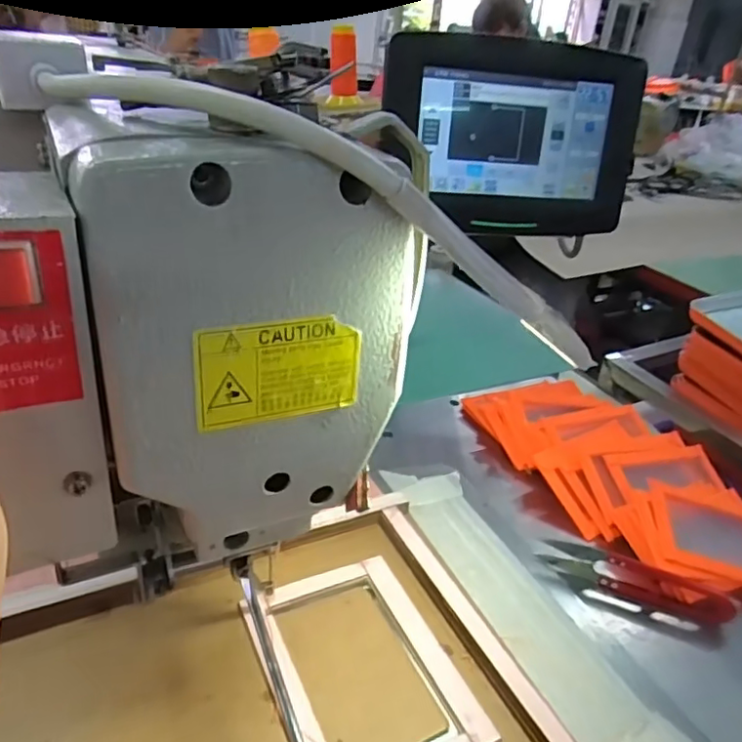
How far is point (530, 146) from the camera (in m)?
0.46
